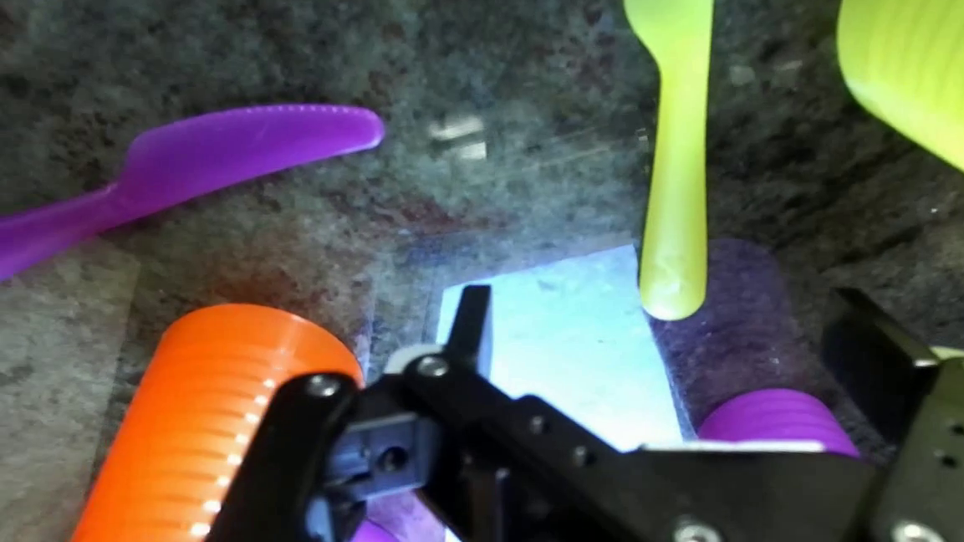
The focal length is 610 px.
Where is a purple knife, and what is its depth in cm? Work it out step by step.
Location: (235, 149)
Endpoints: (164, 125), (190, 198)
Apparent span = sqrt((190 - 164)^2 + (198 - 125)^2) = 77 px
True span: about 2.3 cm
Distance = focal length * true span / apparent span = 610 * 2.3 / 77 = 18.2 cm
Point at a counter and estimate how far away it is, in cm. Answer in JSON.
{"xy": [501, 49], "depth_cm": 16.5}
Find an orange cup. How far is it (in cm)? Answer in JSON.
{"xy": [214, 408], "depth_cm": 18.9}
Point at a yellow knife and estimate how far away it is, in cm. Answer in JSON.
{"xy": [681, 128], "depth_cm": 17.6}
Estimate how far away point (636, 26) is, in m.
0.160
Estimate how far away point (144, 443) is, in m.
0.181
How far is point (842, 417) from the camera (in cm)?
26.1
